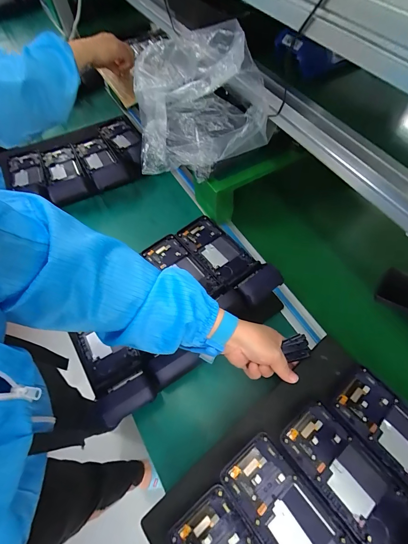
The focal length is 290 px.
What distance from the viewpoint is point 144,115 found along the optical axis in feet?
1.709

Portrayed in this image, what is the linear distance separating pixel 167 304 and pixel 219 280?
19.8cm

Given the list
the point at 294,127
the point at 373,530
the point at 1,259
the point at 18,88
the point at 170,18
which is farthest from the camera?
the point at 170,18

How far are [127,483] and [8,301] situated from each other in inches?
35.02

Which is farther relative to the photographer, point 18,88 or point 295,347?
point 18,88

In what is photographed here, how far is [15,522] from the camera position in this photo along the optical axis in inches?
13.10

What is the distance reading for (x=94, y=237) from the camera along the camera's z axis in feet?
1.039

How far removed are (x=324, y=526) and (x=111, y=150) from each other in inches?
31.36

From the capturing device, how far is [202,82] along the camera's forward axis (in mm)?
435

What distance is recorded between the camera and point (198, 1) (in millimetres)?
519

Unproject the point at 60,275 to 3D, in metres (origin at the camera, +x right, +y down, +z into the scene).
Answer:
(-0.144, 0.003, 0.289)

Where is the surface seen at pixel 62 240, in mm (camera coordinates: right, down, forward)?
(-142, -32, 289)

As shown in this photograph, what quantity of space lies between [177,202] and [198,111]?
19.5cm

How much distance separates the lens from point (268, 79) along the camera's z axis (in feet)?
1.591

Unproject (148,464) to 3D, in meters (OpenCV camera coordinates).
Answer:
(-0.192, 0.664, 0.996)

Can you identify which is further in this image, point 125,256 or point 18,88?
point 18,88

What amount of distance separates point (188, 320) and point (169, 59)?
40.3 cm

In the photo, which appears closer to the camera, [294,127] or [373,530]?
[373,530]

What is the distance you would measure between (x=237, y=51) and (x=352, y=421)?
50.0 centimetres

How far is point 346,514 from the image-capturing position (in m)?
0.324

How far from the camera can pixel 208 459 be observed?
1.243 ft

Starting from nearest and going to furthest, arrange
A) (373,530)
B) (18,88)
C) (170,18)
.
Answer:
(373,530) → (18,88) → (170,18)

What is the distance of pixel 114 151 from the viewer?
0.712m
